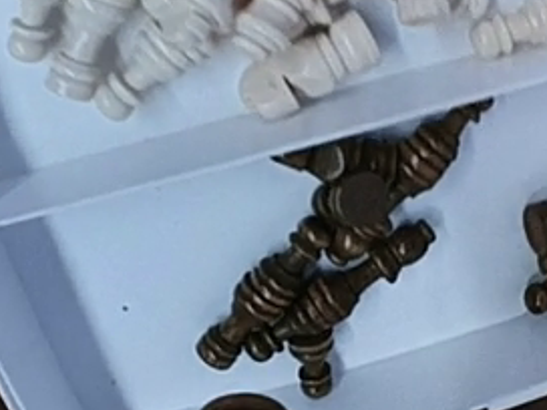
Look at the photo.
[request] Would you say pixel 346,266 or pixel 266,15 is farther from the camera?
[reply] pixel 346,266
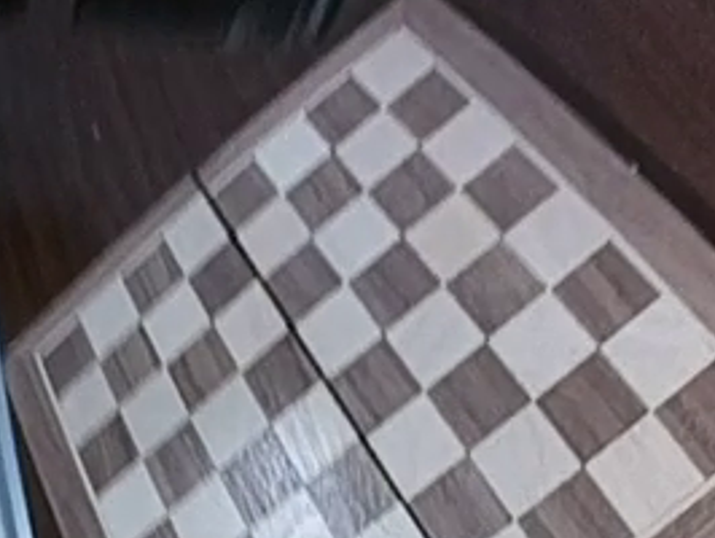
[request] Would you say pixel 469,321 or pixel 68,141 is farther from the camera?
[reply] pixel 68,141
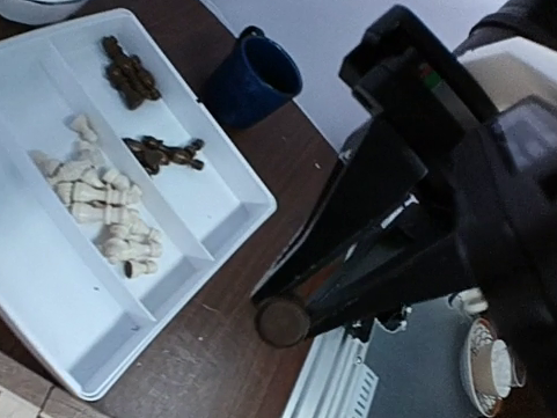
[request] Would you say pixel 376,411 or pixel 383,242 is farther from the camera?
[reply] pixel 376,411
